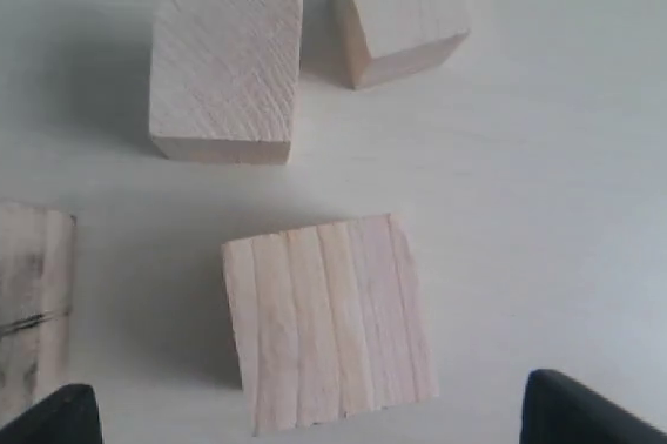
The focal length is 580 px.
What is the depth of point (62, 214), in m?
0.225
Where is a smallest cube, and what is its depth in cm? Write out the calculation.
Position in the image: (328, 308)
Opposite edges: (312, 226), (345, 416)
Apparent span = sqrt((345 - 312)^2 + (416 - 226)^2) = 193 px
Real span: about 6.0 cm
Distance = focal length * real span / apparent span = 580 * 6.0 / 193 = 18.0 cm
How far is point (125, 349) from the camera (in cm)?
23.6
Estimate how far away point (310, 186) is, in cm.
24.2
